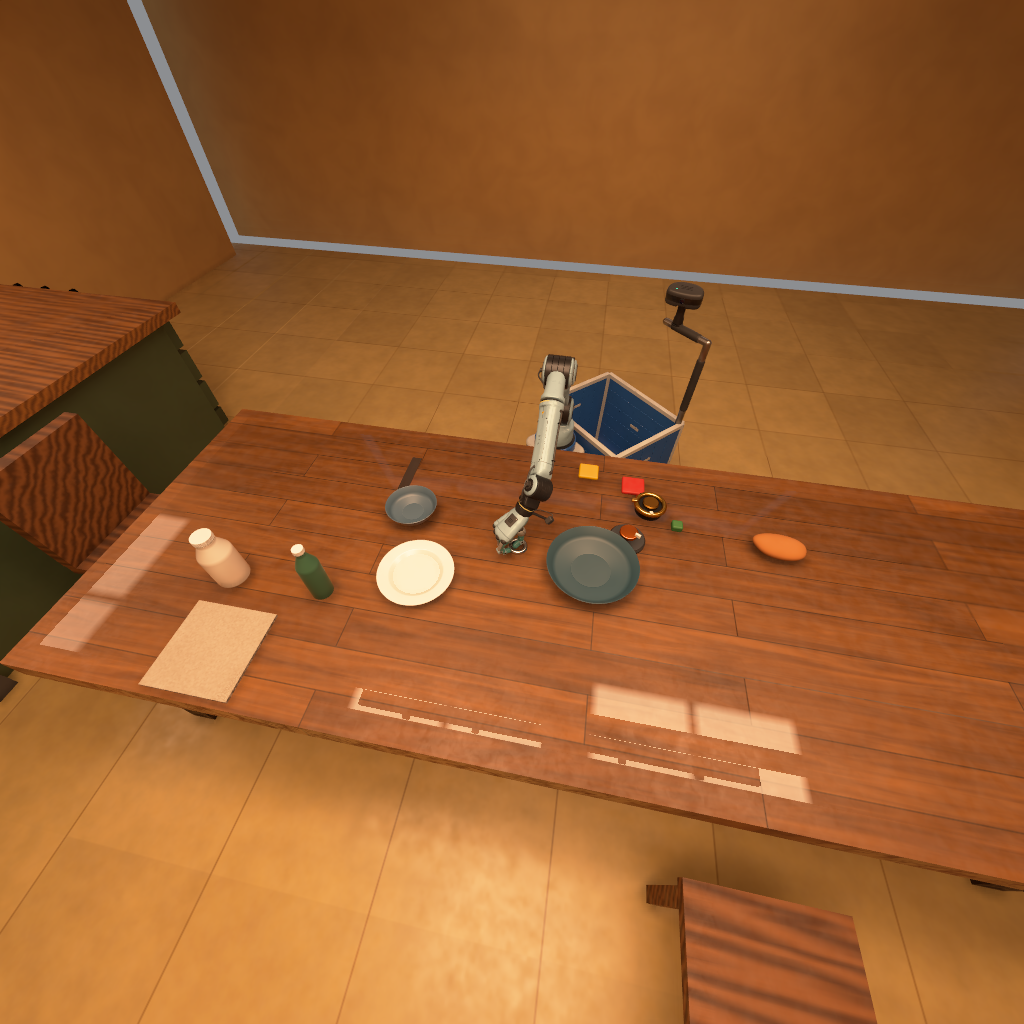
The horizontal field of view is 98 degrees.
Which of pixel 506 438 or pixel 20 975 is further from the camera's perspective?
pixel 506 438

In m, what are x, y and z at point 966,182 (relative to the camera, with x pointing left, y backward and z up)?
(-4.243, -4.087, 3.076)

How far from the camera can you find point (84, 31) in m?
3.499

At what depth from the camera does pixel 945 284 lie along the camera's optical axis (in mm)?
4708

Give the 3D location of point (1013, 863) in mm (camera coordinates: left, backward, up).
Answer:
(-1148, -1003, -805)

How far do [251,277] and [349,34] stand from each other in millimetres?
2439

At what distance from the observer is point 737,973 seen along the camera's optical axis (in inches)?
43.08

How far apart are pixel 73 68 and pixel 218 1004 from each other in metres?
6.034

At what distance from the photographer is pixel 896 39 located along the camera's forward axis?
3.538 metres

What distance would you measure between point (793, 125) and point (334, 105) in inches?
176.60

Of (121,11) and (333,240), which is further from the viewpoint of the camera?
(333,240)

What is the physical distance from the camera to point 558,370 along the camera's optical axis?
4.860 ft

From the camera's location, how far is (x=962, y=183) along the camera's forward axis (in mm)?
4097

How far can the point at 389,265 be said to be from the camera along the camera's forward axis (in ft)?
16.774

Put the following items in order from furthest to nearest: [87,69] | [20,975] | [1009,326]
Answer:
1. [1009,326]
2. [87,69]
3. [20,975]

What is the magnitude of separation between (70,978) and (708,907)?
2009 millimetres

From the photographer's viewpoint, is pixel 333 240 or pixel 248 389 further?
pixel 333 240

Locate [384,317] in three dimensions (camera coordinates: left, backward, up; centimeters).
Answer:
(125.0, -429.3, 190.7)

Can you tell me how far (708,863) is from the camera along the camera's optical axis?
5.276 ft

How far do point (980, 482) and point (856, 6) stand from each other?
3851 mm

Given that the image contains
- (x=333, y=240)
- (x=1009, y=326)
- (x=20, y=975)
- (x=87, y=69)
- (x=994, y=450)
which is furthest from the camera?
(x=333, y=240)

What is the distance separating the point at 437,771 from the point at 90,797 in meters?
1.357

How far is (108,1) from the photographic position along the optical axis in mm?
3629
